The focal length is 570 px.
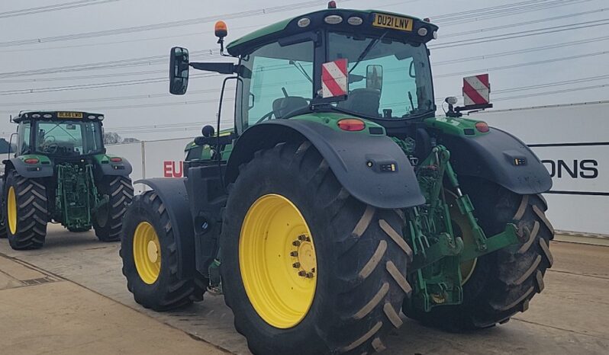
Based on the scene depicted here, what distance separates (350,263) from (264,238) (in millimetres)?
994

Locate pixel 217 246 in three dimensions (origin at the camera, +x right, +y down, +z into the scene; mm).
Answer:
(-731, 578, 4789)

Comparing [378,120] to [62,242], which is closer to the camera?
[378,120]

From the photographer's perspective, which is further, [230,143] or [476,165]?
[230,143]

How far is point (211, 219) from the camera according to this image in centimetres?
480

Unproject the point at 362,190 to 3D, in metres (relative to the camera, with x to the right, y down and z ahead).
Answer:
(0.32, 0.07, 3.18)

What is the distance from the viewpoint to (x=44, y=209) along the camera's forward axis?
30.2 ft

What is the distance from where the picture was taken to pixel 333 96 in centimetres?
366

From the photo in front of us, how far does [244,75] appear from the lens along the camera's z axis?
4.90 m

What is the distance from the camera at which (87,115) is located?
412 inches

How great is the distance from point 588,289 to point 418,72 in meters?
3.25

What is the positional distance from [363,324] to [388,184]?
0.80 meters

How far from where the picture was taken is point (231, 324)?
16.1 feet

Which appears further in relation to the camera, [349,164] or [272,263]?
[272,263]

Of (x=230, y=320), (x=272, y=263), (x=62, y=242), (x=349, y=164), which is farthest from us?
(x=62, y=242)

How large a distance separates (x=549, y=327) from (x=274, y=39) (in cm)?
321

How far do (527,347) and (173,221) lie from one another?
3061 millimetres

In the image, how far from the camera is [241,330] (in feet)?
13.1

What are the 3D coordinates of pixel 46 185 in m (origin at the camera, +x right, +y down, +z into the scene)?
(-4.47, 0.14, 9.90)

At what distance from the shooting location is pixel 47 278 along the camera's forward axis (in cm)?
693

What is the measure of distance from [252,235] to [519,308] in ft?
6.74

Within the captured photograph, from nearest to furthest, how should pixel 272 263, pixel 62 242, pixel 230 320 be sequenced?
pixel 272 263 → pixel 230 320 → pixel 62 242

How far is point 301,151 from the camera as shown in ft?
11.6
